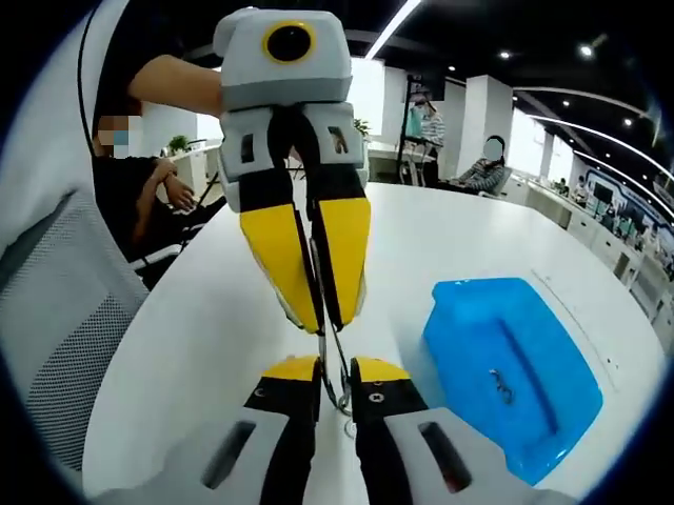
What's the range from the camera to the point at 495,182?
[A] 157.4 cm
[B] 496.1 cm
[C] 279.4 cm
[A]
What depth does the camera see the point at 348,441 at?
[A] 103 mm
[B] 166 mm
[A]
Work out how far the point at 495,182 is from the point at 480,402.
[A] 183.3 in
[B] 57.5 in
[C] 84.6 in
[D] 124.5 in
[C]
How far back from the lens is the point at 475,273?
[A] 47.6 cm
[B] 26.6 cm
[B]
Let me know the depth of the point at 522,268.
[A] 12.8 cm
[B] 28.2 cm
[B]
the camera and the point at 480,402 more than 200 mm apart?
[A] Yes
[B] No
[B]
